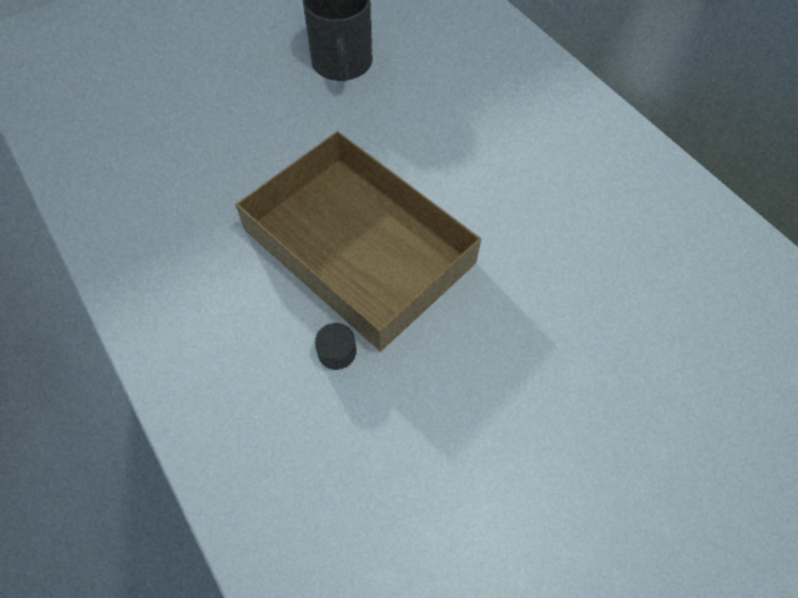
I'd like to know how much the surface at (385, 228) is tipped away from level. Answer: Around 0 degrees
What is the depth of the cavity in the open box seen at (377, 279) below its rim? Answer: Around 4 cm
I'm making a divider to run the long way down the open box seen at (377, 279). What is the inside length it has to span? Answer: Around 19 cm
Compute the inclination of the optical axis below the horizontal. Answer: Around 61 degrees
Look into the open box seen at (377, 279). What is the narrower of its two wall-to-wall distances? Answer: Around 13 cm
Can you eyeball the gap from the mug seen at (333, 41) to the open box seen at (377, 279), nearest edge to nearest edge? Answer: Around 9 cm
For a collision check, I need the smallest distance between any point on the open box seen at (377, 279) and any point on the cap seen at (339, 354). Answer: Around 1 cm
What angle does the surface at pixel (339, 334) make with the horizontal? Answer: Around 0 degrees
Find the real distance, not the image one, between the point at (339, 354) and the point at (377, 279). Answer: Around 10 cm
